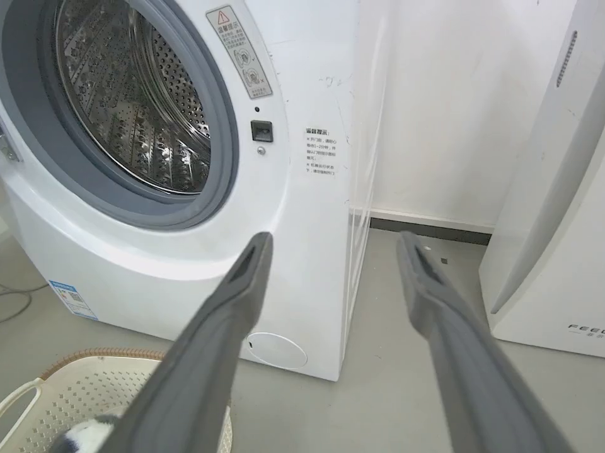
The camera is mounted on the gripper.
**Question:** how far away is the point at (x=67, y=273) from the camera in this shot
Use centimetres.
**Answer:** Looks like 61.1 centimetres.

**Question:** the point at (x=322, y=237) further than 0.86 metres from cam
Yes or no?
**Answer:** no

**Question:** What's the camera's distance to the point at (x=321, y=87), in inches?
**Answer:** That's 10.6 inches.

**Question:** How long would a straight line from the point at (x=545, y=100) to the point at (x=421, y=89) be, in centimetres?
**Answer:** That's roughly 27.7 centimetres.

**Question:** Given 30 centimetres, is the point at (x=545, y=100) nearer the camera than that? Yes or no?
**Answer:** no

